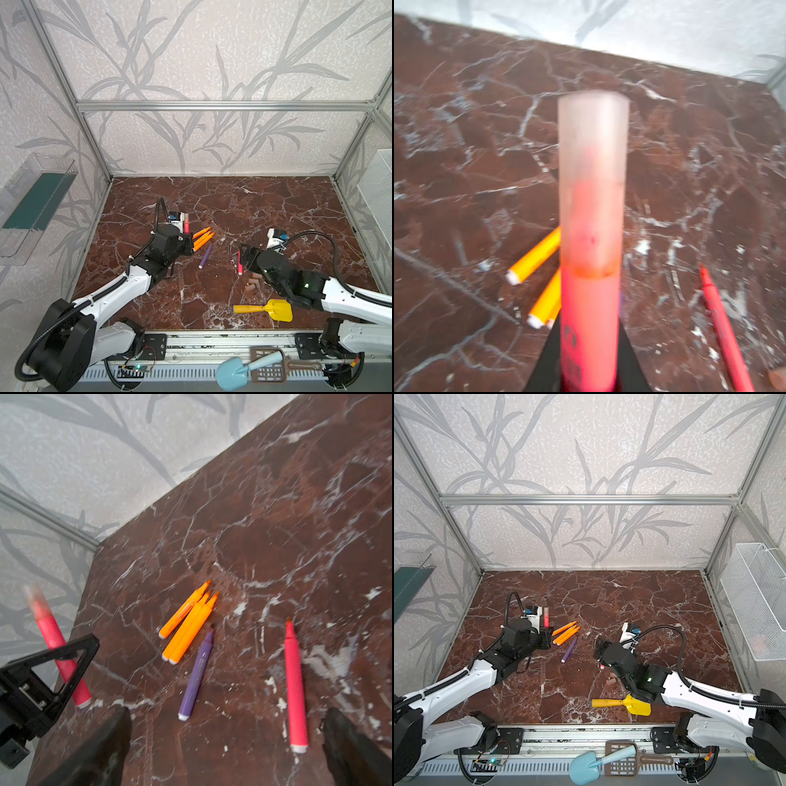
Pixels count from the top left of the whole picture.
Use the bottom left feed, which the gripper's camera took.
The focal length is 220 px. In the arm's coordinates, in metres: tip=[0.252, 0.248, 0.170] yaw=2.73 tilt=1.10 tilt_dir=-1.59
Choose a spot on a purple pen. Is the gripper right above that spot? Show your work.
Purple pen: pixel (197, 675)
Going straight down, the gripper lands at: (324, 718)
Offset right in the picture ≈ -0.150 m
Offset up in the picture ≈ 0.049 m
Picture right, in the arm's axes = (cos(yaw), sin(yaw)) = (cos(2.73), sin(2.73)) = (-0.916, 0.400)
Picture up, in the arm's axes = (-sin(yaw), cos(yaw)) = (-0.400, -0.916)
Move = offset right × picture right + offset up × picture up = -0.150 × (-0.916, 0.400) + 0.049 × (-0.400, -0.916) = (0.118, -0.105) m
Target = tip + move = (0.252, 0.248) + (0.118, -0.105) = (0.370, 0.143) m
Length of the move = √(0.118² + (-0.105)²) = 0.158 m
Lined up (within 0.02 m)? 0.158 ≥ 0.02, so no
